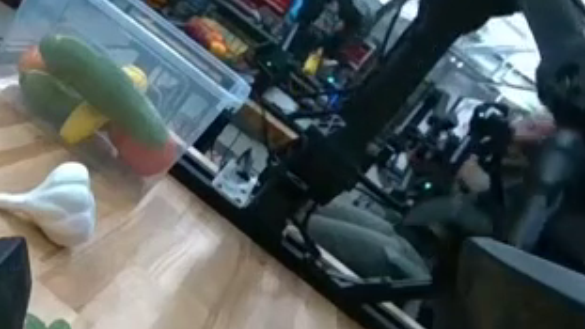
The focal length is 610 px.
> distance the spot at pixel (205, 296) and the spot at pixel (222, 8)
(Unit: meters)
3.045m
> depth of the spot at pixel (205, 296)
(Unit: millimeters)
556mm
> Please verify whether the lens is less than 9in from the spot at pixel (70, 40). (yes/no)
no
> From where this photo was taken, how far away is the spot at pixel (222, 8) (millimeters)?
3414mm
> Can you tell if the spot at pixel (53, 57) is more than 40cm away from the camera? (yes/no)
yes
